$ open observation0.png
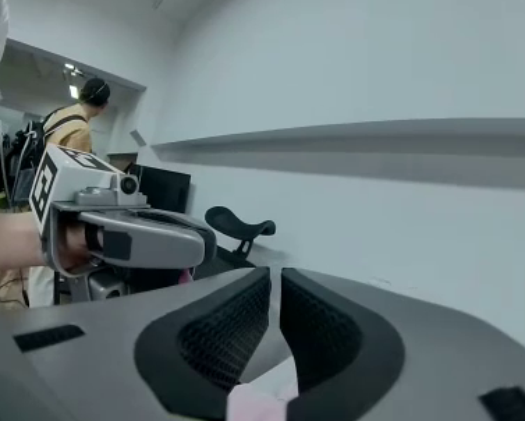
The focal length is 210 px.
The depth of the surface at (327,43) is 66 centimetres.
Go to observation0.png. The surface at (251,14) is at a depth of 104 centimetres.
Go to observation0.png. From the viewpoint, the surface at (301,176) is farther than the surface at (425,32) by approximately 53 centimetres.
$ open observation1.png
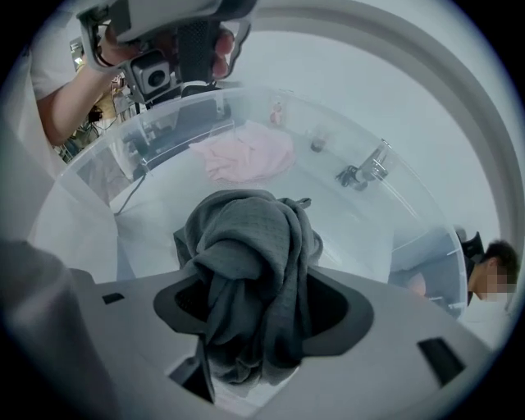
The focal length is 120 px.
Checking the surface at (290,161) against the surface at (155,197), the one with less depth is the surface at (155,197).
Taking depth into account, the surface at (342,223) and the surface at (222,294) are 49 centimetres apart.
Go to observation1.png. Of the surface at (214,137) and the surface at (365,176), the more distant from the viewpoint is the surface at (214,137).
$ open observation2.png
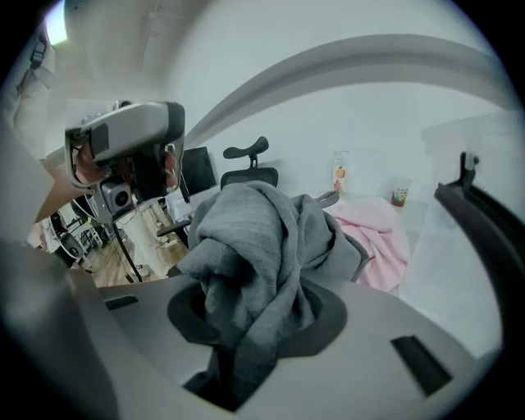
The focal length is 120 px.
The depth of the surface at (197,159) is 128 centimetres.
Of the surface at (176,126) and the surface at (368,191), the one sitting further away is the surface at (368,191).
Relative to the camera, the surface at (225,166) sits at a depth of 133 centimetres.
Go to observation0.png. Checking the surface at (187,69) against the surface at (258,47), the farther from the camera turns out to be the surface at (187,69).
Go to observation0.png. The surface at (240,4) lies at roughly 115 centimetres from the camera.
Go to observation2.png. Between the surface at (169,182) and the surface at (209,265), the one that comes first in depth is the surface at (209,265).
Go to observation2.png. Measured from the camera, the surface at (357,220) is 26 centimetres away.
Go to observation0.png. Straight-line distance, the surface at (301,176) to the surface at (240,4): 147 centimetres.
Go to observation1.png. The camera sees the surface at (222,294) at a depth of 8 centimetres.
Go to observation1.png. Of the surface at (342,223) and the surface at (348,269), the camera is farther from the surface at (342,223).
